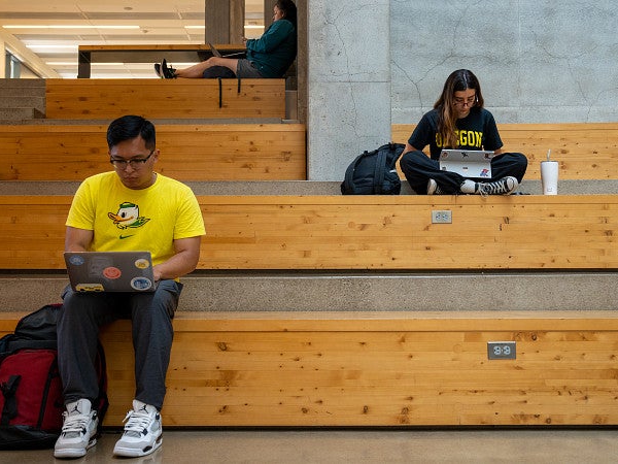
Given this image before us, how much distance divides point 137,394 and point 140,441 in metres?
0.19

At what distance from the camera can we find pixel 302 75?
4756mm

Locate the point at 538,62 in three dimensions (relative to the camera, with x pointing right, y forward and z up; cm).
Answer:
(159, 565, 118)

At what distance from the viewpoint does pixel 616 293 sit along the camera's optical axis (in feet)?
10.2

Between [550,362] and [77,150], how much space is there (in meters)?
2.62

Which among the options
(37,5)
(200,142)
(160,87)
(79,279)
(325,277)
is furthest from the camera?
(37,5)

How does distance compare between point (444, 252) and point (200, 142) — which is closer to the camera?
point (444, 252)

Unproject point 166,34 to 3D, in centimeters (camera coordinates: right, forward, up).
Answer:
(-252, 1408, 348)

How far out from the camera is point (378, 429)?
2702 mm

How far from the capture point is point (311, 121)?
4203mm

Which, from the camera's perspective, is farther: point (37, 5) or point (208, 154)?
point (37, 5)

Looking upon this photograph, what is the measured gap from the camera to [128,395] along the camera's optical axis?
2.65 m

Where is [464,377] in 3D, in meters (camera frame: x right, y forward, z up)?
(0.52, 2.70, -0.49)

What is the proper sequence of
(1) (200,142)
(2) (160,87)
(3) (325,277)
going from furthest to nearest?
(2) (160,87)
(1) (200,142)
(3) (325,277)

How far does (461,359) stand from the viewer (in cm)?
271

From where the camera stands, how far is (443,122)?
3.70 m

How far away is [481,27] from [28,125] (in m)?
3.14

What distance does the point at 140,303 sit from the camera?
2511mm

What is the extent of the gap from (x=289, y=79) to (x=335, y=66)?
1.43 meters

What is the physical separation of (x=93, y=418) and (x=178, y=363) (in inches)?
13.6

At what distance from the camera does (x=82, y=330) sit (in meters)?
2.47

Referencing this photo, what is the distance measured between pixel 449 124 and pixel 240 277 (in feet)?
4.12

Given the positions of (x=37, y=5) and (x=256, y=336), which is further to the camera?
(x=37, y=5)
